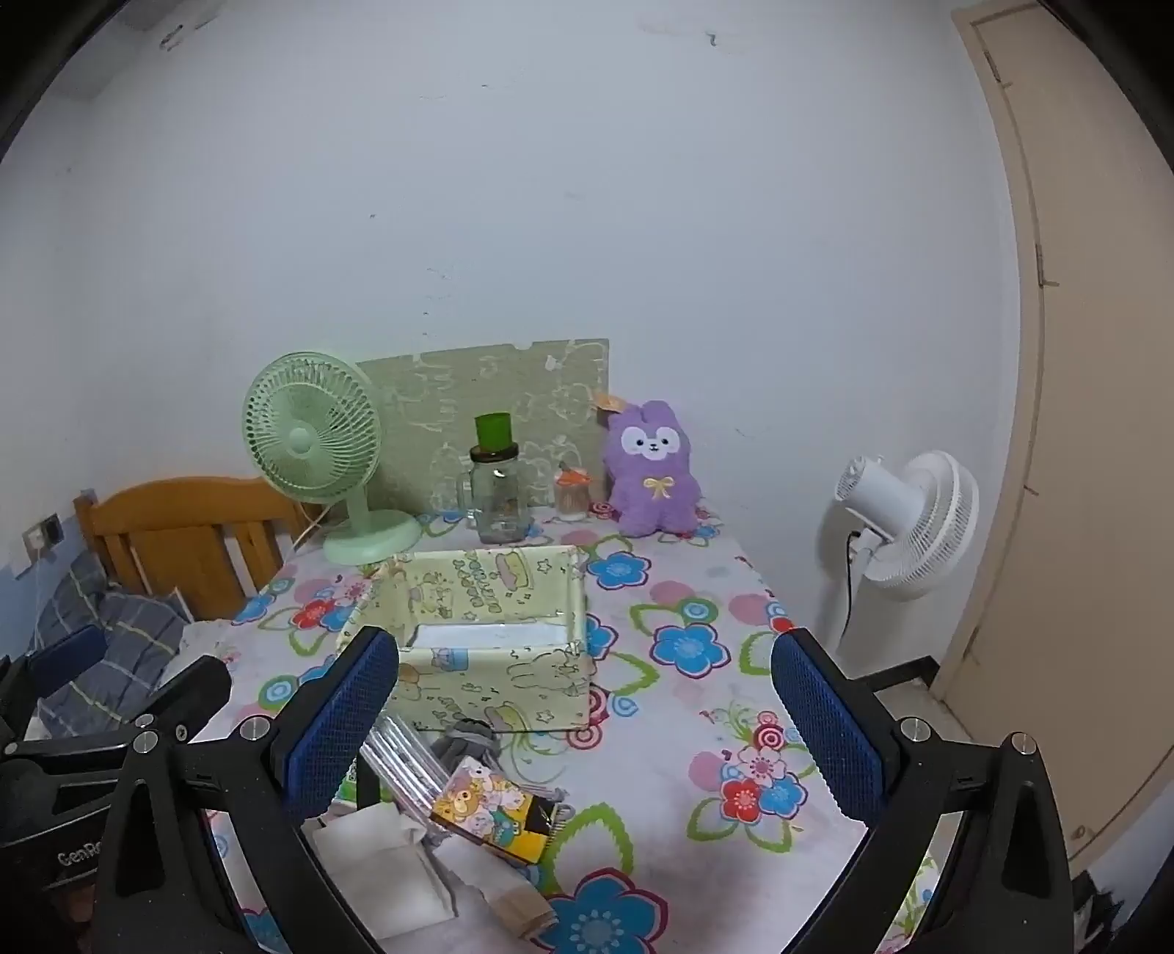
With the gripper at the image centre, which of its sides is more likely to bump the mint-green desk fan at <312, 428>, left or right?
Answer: left
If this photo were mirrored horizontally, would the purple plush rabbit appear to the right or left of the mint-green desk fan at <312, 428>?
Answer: left
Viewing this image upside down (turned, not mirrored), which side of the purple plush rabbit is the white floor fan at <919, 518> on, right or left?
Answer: left
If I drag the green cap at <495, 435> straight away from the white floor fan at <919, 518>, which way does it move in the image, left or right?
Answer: left
